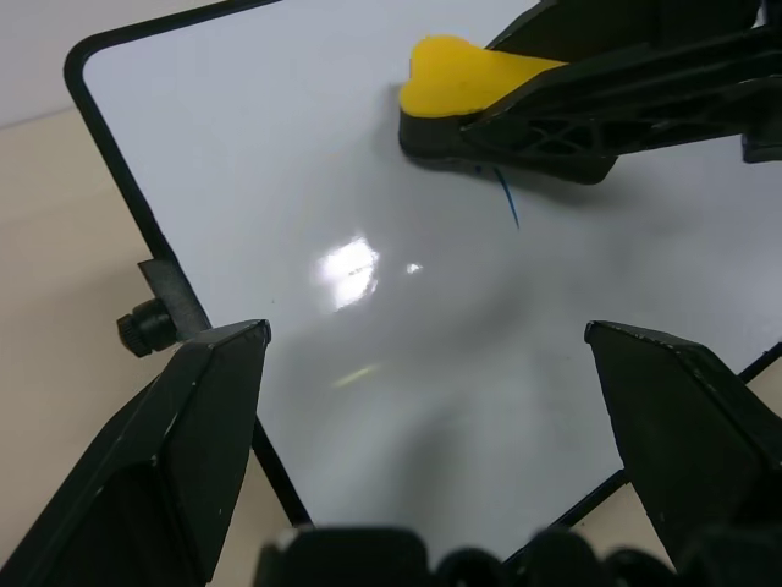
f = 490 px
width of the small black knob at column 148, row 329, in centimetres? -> ~1.4 centimetres.
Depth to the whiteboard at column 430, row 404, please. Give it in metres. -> ~0.144 metres.
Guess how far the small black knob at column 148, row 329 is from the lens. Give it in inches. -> ~5.0 inches.
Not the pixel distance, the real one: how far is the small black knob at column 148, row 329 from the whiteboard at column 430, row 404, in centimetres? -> ~8.1 centimetres.
